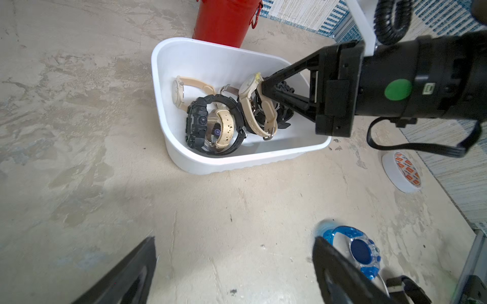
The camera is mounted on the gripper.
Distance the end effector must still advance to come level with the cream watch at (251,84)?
16.7cm forward.

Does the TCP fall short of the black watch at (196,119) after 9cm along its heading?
yes

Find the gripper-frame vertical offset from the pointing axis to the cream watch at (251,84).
The gripper should go 5.6cm up.

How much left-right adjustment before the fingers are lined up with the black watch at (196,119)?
4.3cm to the left, approximately.

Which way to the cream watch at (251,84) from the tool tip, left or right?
Right, I think.

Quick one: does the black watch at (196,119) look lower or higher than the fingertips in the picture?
In the picture, the black watch at (196,119) appears higher than the fingertips.

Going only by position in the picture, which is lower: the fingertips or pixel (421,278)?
Pixel (421,278) is lower in the picture.

